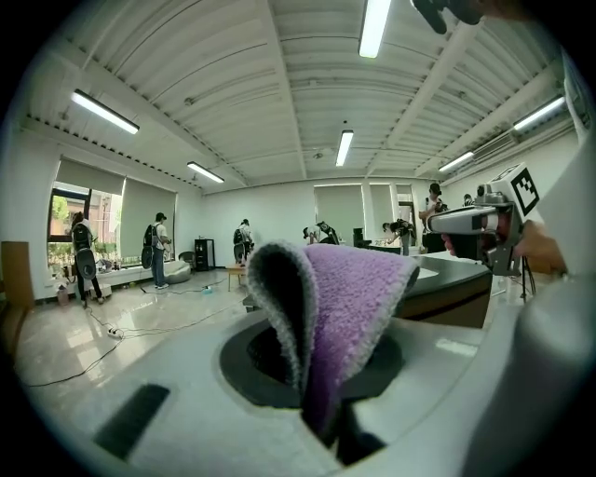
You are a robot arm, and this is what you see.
> Estimate the true distance between pixel [379, 239] and pixel [207, 249]. (in metres)
It comes to 5.55 m.
> How much farther from the camera is pixel [207, 250] than pixel [204, 163] (metres)?
1.15 m behind.
> Please report the distance between the lens and pixel [207, 249]. (in metres)
4.05 m or so.
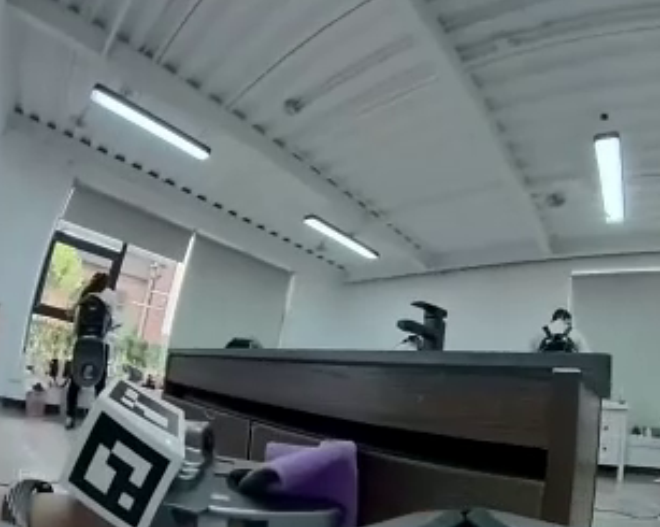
> Estimate the true distance between pixel [648, 140] and pixel [244, 179]. (in metres)
It comes to 4.15 m.
> How much farther from the camera is pixel [613, 254] than pixel [648, 140] (metres)?
1.27 m behind.
> Please report the distance between the lens and pixel [656, 338]. (in metres)
2.41 m or so.
